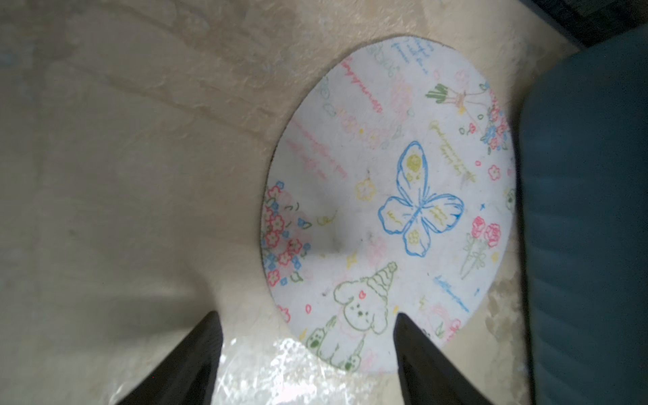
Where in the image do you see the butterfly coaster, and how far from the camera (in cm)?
[385,210], 12.1 cm

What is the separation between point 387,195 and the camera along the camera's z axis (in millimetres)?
121

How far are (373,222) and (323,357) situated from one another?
6.9cm

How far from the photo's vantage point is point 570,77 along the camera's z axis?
0.122m

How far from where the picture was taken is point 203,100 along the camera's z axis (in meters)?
0.090

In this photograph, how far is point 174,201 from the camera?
88mm

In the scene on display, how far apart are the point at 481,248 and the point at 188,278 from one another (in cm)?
17.1

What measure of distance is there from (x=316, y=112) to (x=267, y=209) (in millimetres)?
47

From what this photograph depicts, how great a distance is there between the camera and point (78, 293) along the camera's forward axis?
0.079 m

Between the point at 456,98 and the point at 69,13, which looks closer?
the point at 69,13

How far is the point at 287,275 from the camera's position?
0.104 meters

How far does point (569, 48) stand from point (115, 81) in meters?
0.281

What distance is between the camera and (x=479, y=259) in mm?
150

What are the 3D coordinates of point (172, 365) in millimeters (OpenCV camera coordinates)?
(-43, 47, 67)

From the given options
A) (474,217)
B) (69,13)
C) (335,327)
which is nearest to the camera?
(69,13)

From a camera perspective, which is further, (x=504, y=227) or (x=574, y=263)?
(x=504, y=227)

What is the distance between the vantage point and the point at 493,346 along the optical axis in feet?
0.535

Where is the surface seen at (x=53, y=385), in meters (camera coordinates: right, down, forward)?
(-0.092, 0.061, 0.078)
